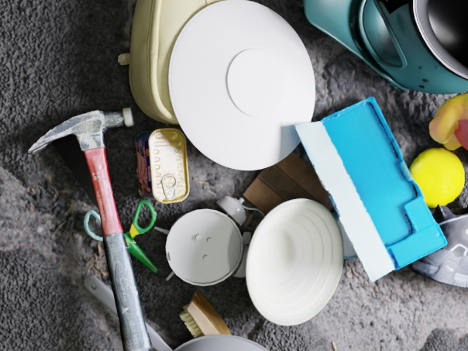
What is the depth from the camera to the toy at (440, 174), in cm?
109.4
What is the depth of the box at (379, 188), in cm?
101.7
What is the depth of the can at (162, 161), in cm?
96.3
